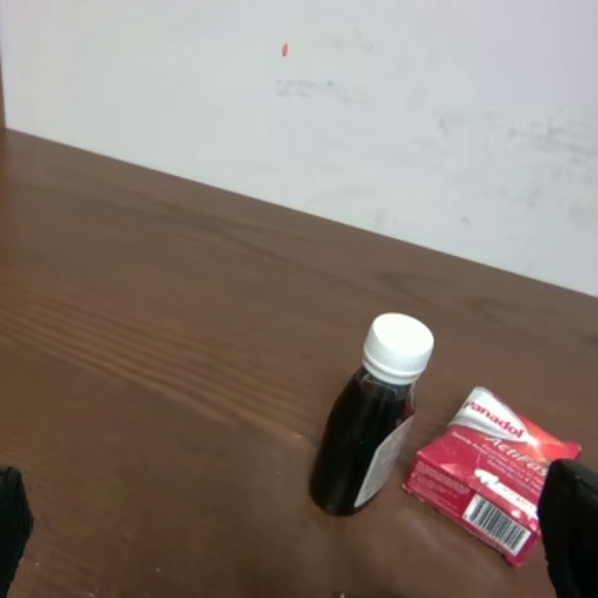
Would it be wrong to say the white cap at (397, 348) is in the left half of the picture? Yes.
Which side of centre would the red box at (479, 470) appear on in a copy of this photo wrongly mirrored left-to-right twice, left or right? Right.
